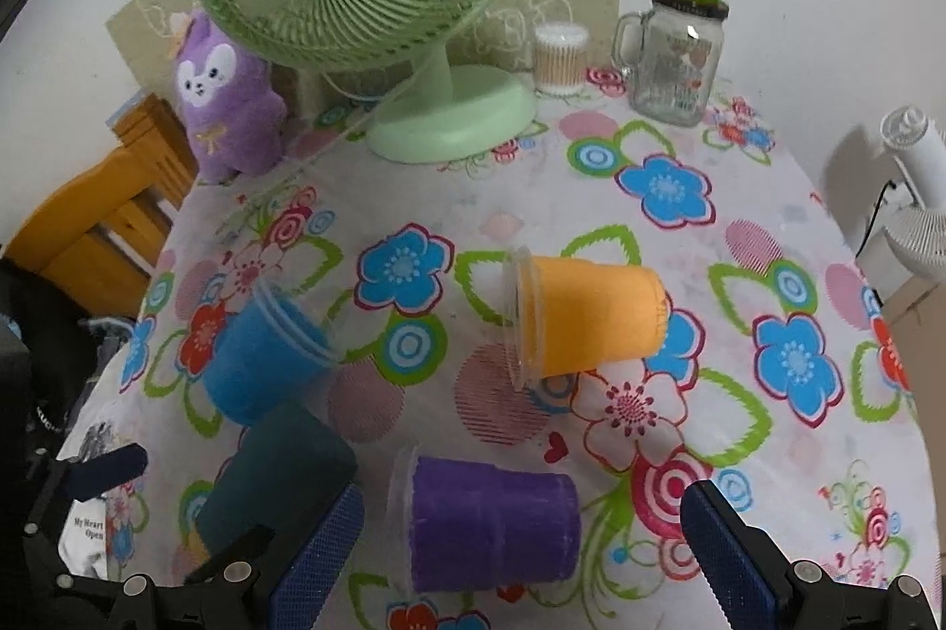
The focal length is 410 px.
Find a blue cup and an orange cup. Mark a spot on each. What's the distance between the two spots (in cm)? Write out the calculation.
Blue cup: pixel (264, 355), depth ≈ 19.9 cm
Orange cup: pixel (585, 319), depth ≈ 19.4 cm
Difference across the image ≈ 17.6 cm
Depth difference = 19.9 - 19.4 = 0.5 cm
Total distance = sqrt(difference across the image^2 + depth difference^2) = sqrt(17.6^2 + 0.5^2) = 17.6 cm
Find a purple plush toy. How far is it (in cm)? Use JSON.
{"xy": [224, 101], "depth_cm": 26.6}
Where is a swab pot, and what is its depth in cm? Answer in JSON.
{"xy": [558, 58], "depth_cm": 32.3}
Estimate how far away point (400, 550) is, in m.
0.145
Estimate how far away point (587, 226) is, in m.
0.289
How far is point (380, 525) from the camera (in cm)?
21.6
